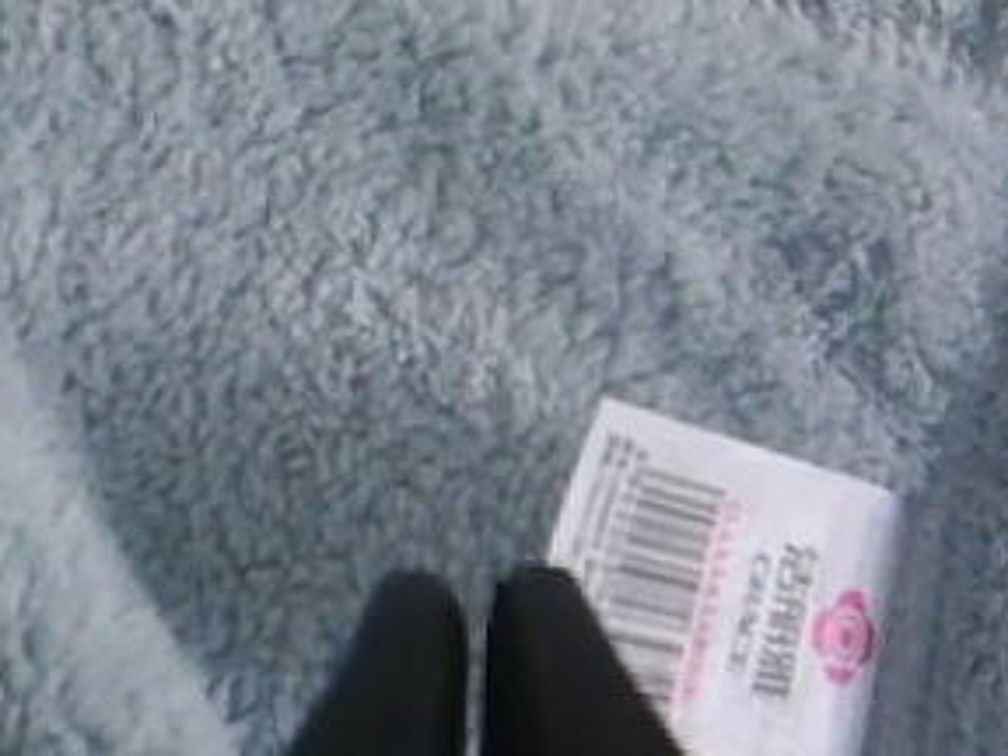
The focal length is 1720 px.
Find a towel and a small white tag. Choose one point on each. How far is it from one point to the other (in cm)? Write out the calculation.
Towel: pixel (19, 204), depth ~ 18.0 cm
Small white tag: pixel (726, 561), depth ~ 18.1 cm
Difference in the image plane ~ 8.3 cm
Depth difference = 18.1 - 18.0 = 0.1 cm
Distance = sqrt(difference in the image plane**2 + depth difference**2) = sqrt(8.3**2 + 0.1**2) = 8.3 cm
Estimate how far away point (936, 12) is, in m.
0.19
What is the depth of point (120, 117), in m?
0.18
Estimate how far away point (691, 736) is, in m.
0.18
